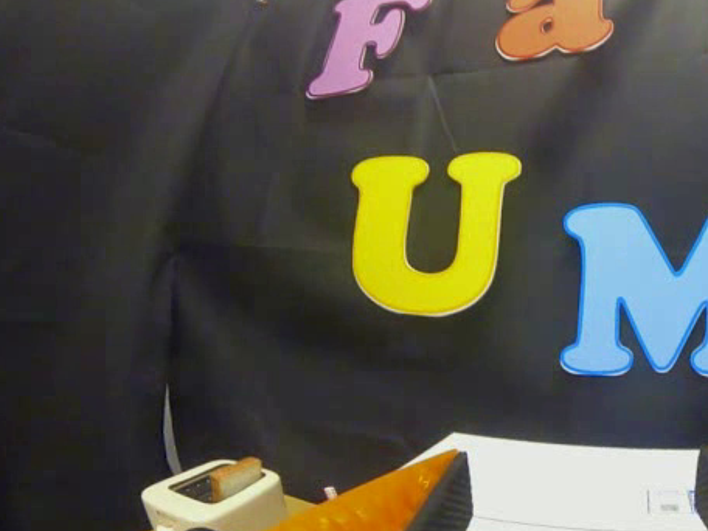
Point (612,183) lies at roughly 657 millimeters from the camera.
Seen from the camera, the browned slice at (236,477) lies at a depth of 610 millimeters.
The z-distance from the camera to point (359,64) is 966 millimeters.
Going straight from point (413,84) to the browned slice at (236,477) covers 787 millimeters.
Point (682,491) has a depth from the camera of 363 millimeters.
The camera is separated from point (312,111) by 998 millimeters.
